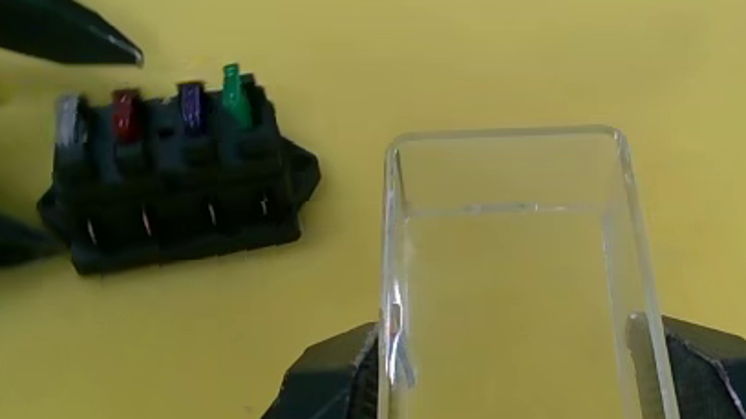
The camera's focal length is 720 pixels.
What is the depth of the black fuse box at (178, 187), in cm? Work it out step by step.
Real size ~ 4.5 cm
Opposite edges: (163, 99), (191, 259)
Apparent size = sqrt((191 - 163)**2 + (259 - 99)**2) = 162 px
Depth = focal length * real size / apparent size = 720 * 4.5 / 162 = 20.0 cm
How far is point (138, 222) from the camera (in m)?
0.194
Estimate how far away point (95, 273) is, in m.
0.197
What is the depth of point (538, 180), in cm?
11.7
